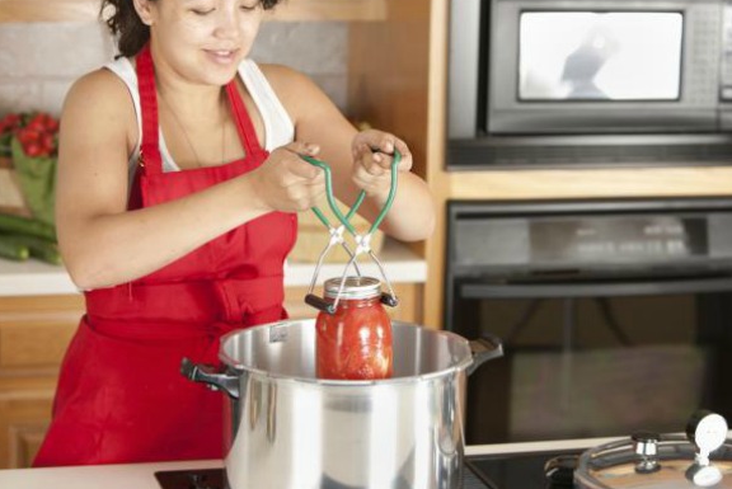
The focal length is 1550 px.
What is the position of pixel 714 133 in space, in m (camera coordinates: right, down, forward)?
(0.72, -0.23, 3.20)

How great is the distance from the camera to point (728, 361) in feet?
10.9

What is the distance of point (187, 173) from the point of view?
6.95 feet

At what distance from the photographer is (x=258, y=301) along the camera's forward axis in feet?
7.12

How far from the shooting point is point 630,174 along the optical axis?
3157 mm

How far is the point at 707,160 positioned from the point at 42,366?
4.62 ft

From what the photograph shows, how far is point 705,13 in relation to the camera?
3153 millimetres

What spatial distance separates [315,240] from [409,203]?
105 centimetres

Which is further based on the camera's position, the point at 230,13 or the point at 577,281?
the point at 577,281

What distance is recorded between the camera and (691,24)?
124 inches

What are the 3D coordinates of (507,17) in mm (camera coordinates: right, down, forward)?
(277, -444, 3027)

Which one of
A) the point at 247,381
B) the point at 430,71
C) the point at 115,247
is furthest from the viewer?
the point at 430,71

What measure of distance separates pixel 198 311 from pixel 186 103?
299mm

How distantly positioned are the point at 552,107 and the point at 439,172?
26cm

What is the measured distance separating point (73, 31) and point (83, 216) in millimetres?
1659

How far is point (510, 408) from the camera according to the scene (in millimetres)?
3180

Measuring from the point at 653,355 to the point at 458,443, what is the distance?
1676mm

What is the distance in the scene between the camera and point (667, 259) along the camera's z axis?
319 cm

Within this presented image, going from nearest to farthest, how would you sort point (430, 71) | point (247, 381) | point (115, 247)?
point (247, 381), point (115, 247), point (430, 71)

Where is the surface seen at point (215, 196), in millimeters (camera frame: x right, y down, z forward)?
(-180, -58, 1847)

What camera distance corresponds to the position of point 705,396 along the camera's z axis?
3.33 m

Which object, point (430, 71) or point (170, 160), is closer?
point (170, 160)
